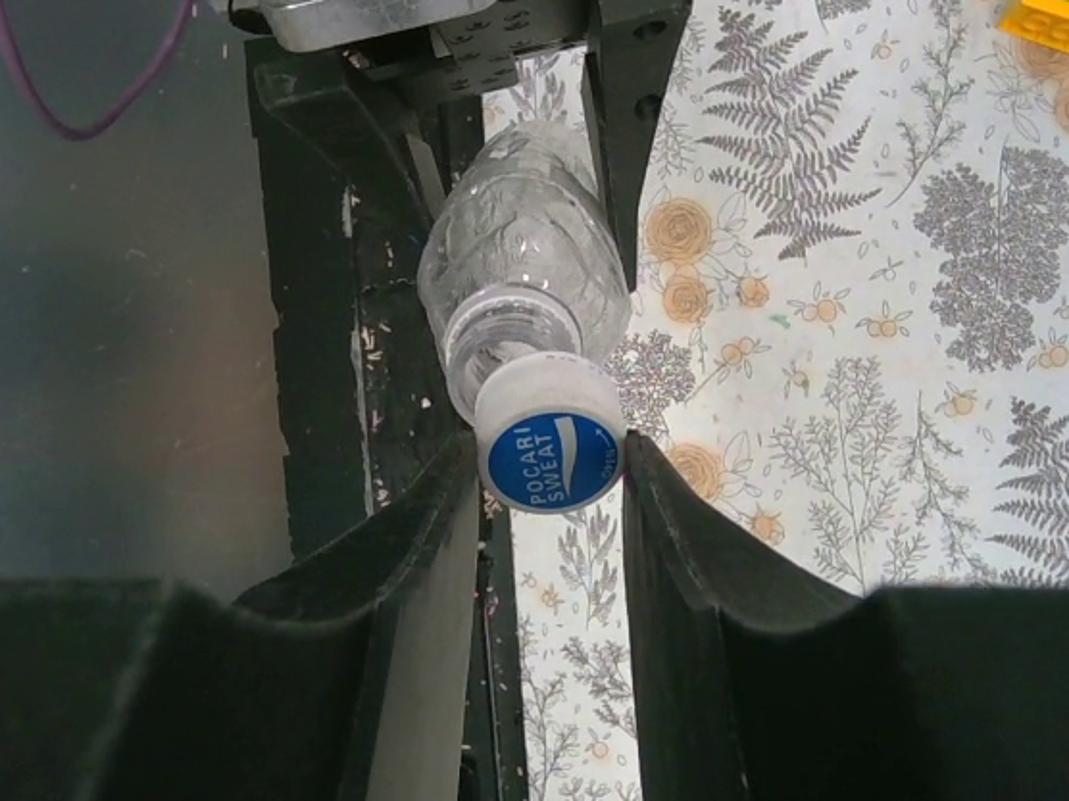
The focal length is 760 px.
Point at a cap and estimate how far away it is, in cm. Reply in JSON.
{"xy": [550, 421], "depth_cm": 14.1}
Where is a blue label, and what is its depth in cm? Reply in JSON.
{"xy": [554, 460], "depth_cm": 14.4}
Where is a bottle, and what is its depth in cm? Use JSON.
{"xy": [520, 281], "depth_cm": 18.2}
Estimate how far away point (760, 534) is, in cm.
44.5
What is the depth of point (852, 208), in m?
0.442
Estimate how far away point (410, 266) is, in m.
0.474
